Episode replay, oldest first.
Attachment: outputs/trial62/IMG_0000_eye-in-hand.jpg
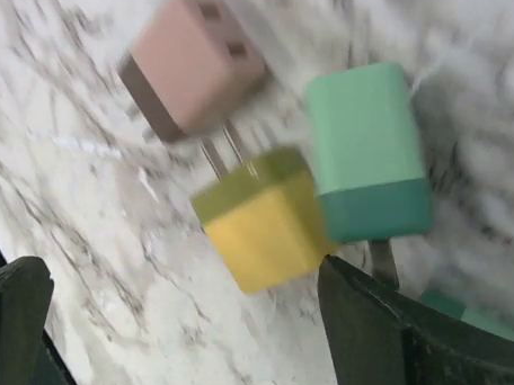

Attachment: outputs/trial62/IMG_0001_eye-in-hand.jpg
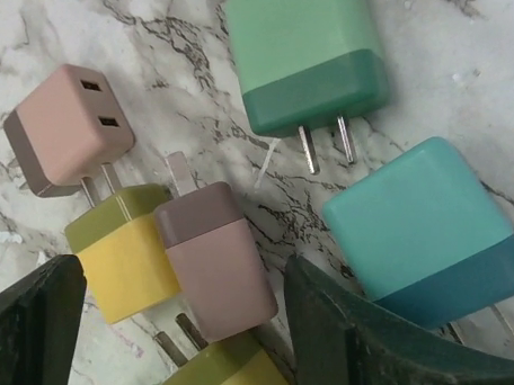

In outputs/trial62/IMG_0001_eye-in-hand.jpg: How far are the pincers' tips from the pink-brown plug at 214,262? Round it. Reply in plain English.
It measures 2 centimetres.
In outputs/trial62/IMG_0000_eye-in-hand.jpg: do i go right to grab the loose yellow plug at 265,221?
yep
